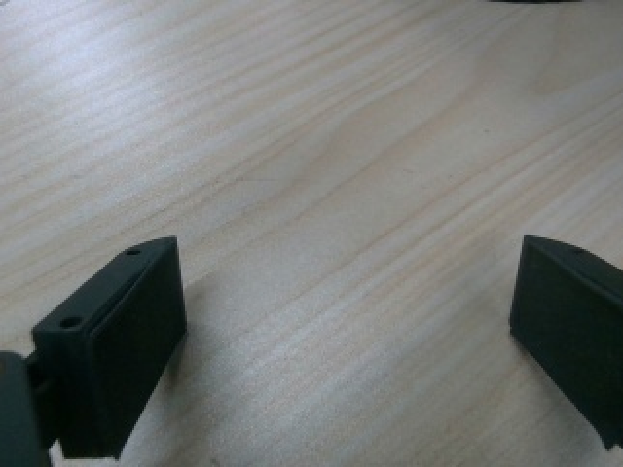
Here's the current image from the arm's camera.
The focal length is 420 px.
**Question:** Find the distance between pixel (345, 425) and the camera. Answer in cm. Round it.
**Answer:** approximately 9 cm

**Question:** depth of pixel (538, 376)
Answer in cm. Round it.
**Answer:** approximately 10 cm

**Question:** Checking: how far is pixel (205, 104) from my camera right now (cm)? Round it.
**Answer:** approximately 14 cm

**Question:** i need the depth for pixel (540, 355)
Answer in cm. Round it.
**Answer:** approximately 9 cm

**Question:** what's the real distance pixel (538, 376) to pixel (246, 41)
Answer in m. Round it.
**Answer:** approximately 0.14 m

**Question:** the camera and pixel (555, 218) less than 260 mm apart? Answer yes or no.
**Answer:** yes

